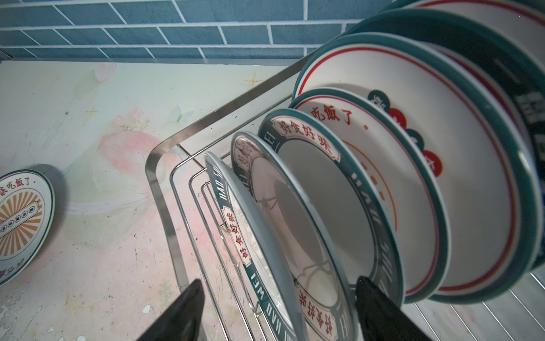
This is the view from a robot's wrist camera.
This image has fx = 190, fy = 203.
(1) What's the left-right separation from the fingertips to the dish rack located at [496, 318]?
Solution: Right: 25.2 centimeters.
(2) how far till the fingertips are even with the plate located at [375, 137]
Solution: Roughly 5.5 centimeters.
(3) what's the forward distance to the dish rack from the fingertips along the approach axis
Solution: Roughly 6.2 centimeters.
(4) Which way should you move, and how far in each direction, so you point directly at the plate located at [375, 137]?
Solution: Right: 6.3 centimeters, then up: 5.5 centimeters.
(5) Please tell me how far I should go up or down in the gripper's own frame to center on the dish rack.
Solution: Down: 14.3 centimeters.
